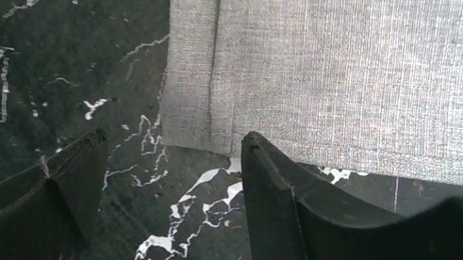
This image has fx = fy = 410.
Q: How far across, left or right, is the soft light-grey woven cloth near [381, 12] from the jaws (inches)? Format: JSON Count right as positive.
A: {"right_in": 3.4}
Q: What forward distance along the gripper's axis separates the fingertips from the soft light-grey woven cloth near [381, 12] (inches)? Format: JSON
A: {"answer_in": 1.9}
